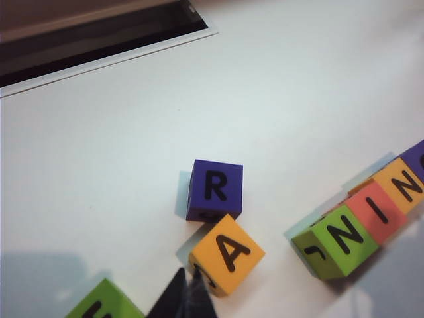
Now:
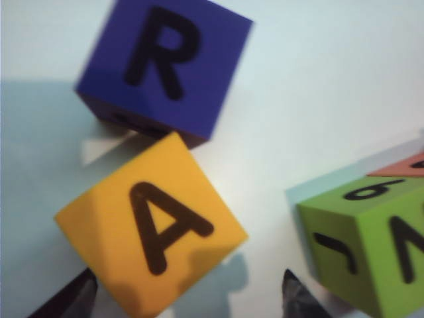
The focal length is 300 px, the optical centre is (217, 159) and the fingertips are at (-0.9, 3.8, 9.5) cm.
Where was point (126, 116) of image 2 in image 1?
[205, 213]
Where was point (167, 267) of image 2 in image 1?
[235, 268]
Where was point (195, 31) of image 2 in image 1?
[223, 175]
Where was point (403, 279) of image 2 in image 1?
[344, 253]
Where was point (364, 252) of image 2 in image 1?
[321, 244]
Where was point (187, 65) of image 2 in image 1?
[224, 187]
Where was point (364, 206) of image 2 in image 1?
[315, 225]
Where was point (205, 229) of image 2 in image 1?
[247, 251]
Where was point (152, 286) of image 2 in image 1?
[230, 277]
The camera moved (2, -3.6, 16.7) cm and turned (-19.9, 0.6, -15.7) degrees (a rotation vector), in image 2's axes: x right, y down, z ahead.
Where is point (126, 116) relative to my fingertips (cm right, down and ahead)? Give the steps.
Same point in image 1: (205, 213)
Lens distortion: small
Without the rotation = (205, 213) rotated by (19.9, -0.6, 15.7) degrees = (202, 103)
Parallax in x = 202 - 126 = 76 px
Pixels from centre = 202 - 217 = -15 px
Depth = (focal length * move right - pixels from centre * move ahead) / parallax = (300 * 2 - (-15) * 16.7) / 76 = (600 - (-250.5)) / 76 = 850.5 / 76 = 11.2 cm
Right of the camera = (x - centre x) * depth / focal length = (126 - 217) * 11.2 / 300 = -3.4 cm
Down from the camera = (y - centre y) * depth / focal length = (116 - 159) * 11.2 / 300 = -1.6 cm
From the fingertips = (right, down, depth) - fingertips = (-3.4, -1.6, 11.2) - (-0.9, 3.8, 9.5) = (-2.5, -5.4, 1.7) cm
If I closed now, would that point be between the fingertips? no
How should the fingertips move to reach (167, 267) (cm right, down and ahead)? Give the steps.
Same point in image 1: (235, 268)
Lens distortion: small
Without the rotation = (235, 268) rotated by (19.9, -0.6, 15.7) degrees = (216, 161)
Parallax in y = 161 - 267 = -106 px
Pixels from centre = 161 - 159 = 2 px
Depth = (focal length * move down - pixels from centre * move ahead) / parallax = (300 * (-3.6) - 2 * 16.7) / (-106) = (-1080 - 33.4) / (-106) = -1113.4 / (-106) = 10.5 cm
Right of the camera = (x - centre x) * depth / focal length = (167 - 217) * 10.5 / 300 = -1.8 cm
Down from the camera = (y - centre y) * depth / focal length = (267 - 159) * 10.5 / 300 = 3.8 cm
From the fingertips = (right, down, depth) - fingertips = (-1.8, 3.8, 10.5) - (-0.9, 3.8, 9.5) = (-0.9, 0.0, 1.0) cm
If I closed now, would that point be between the fingertips? maybe
